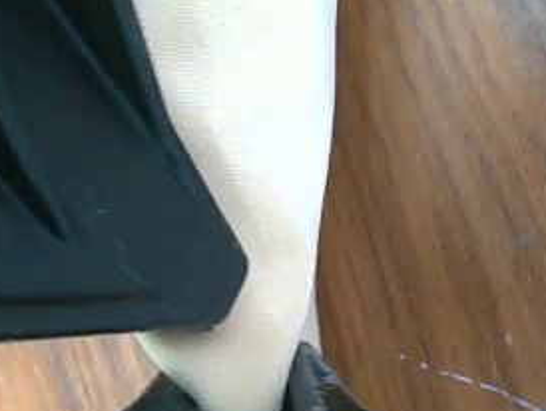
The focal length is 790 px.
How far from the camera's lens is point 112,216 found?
0.095 meters

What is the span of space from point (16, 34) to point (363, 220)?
0.111 meters

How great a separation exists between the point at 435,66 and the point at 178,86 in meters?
0.066

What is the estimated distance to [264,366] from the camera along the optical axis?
12.7 cm

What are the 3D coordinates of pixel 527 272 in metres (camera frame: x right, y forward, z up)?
(0.054, 0.168, -0.014)

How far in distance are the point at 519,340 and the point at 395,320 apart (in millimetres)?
28

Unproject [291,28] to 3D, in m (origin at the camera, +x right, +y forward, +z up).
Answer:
(0.003, 0.146, 0.032)

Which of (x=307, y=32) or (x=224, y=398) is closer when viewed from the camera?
(x=224, y=398)

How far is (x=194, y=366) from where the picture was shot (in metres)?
0.120

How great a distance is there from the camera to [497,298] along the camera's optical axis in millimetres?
171

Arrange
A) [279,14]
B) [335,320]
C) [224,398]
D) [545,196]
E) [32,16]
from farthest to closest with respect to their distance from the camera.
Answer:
[335,320] > [545,196] > [279,14] > [224,398] > [32,16]

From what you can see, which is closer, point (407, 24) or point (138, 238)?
point (138, 238)

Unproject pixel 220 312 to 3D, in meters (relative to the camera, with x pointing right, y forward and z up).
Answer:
(-0.008, 0.113, -0.016)

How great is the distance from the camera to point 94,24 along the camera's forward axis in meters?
0.093

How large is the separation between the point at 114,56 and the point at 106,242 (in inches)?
0.89

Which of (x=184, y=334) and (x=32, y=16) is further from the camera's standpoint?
(x=184, y=334)

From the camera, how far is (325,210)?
18.8 cm

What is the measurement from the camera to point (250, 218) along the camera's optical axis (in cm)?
13.3

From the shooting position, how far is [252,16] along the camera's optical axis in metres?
0.141

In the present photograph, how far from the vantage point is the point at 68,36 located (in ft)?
0.308

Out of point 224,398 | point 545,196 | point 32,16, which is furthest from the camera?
point 545,196

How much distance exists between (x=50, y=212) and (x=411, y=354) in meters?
0.116

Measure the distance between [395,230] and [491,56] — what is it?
0.043 m
